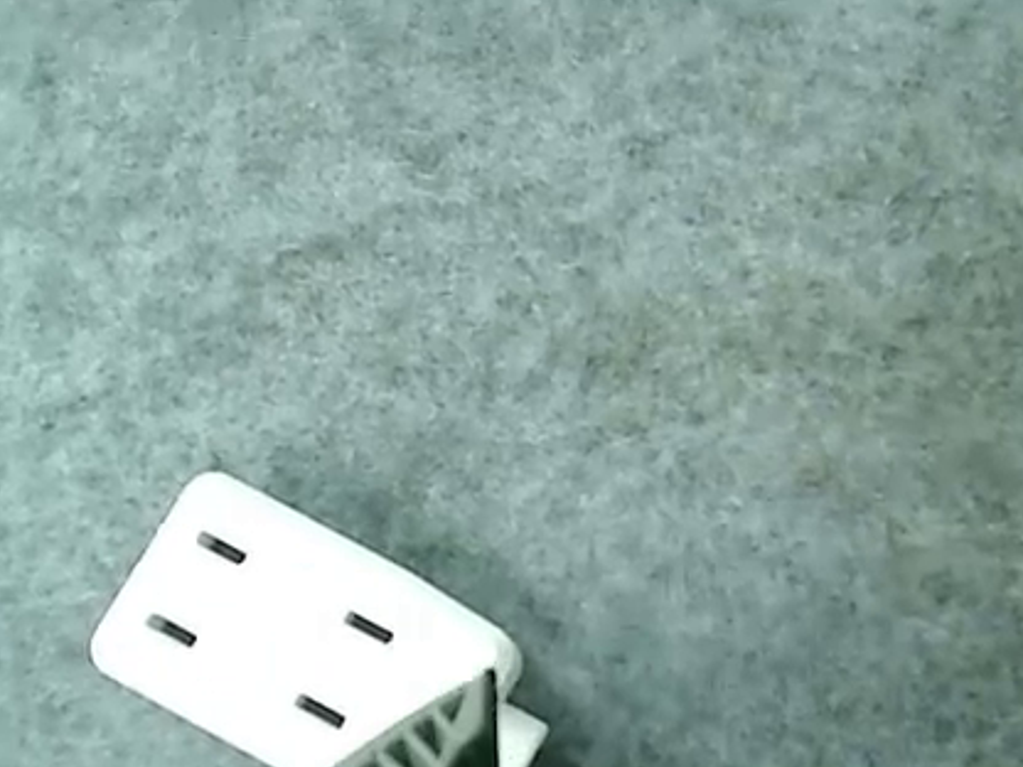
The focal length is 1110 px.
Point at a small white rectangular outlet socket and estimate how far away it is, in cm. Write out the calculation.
Pixel: (288, 640)
Edges: (140, 560), (414, 709)
Apparent size = sqrt((414 - 140)**2 + (709 - 560)**2) = 312 px
True size ~ 3.4 cm
Depth = focal length * true size / apparent size = 1110 * 3.4 / 312 = 12.1 cm
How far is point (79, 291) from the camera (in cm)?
14.4
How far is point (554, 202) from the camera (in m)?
0.141
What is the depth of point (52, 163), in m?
0.146
